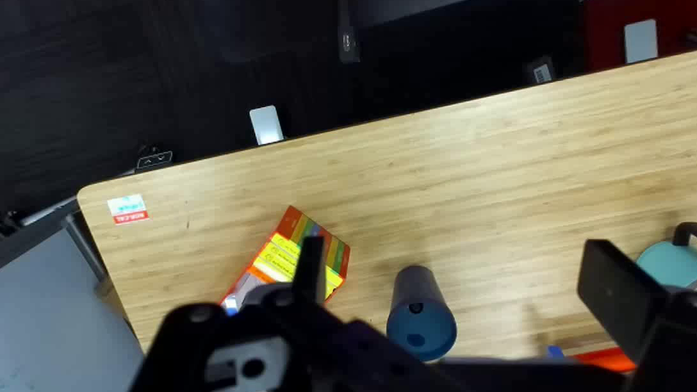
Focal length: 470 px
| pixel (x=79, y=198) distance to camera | 70 centimeters |
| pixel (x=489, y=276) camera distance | 67 centimeters |
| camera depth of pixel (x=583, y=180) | 61 centimeters |
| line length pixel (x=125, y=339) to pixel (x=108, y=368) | 12 centimeters |
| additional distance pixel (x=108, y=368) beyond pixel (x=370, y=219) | 76 centimeters |
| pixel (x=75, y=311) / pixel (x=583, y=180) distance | 138 centimeters |
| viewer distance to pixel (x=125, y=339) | 153 centimeters |
